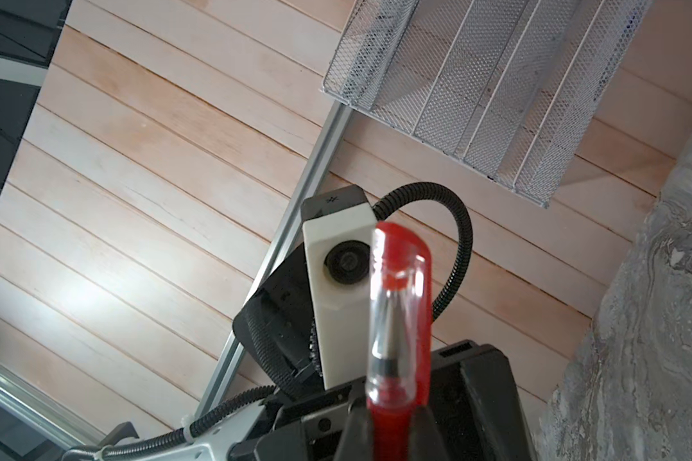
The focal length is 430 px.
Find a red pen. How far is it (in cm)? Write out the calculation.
Location: (388, 379)
Opposite edges: (366, 399), (426, 402)
Apparent size = √((426 − 366)² + (402 − 399)²) = 60 px
Physical size ≈ 1.1 cm
Distance from the camera = focal length × physical size ÷ apparent size = 430 × 1.1 ÷ 60 = 7.9 cm
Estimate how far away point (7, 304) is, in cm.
76.6
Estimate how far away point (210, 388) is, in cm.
69.3
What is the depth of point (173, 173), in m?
0.709
